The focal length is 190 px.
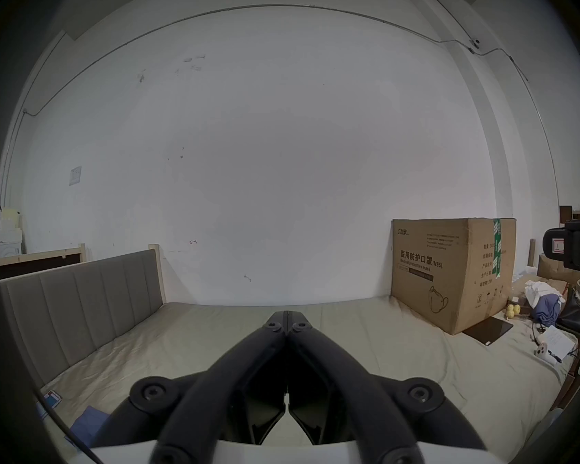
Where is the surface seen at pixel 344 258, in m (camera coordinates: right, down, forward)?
(0.329, 0.164, 1.146)

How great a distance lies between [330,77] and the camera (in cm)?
109.3

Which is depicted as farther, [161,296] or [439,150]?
[439,150]

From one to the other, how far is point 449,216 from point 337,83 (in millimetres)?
1316

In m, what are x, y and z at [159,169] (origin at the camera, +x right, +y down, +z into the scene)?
(-0.865, -0.410, 1.056)

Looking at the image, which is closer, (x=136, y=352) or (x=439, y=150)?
(x=136, y=352)

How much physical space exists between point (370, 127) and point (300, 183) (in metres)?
0.639

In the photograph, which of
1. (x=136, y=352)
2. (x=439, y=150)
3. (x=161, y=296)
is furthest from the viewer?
(x=439, y=150)

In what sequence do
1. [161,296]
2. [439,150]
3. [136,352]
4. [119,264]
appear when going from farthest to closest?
[439,150], [161,296], [119,264], [136,352]

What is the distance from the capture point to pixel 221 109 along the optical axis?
106.4cm

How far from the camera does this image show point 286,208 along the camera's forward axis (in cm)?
111.4

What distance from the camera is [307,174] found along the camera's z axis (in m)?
1.113

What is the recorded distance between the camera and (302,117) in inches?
43.19

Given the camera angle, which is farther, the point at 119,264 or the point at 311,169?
the point at 311,169

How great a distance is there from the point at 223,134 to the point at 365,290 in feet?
4.419

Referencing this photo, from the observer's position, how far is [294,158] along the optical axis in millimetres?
1105

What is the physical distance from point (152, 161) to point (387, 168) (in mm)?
1586

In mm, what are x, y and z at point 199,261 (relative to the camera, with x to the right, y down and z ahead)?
(-550, 181, 1098)

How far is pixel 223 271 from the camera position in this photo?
1.108 metres

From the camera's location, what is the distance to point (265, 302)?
1.127 meters

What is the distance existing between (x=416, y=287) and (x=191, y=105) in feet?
5.976

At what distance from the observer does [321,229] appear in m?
1.130

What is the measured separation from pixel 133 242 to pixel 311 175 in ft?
4.187
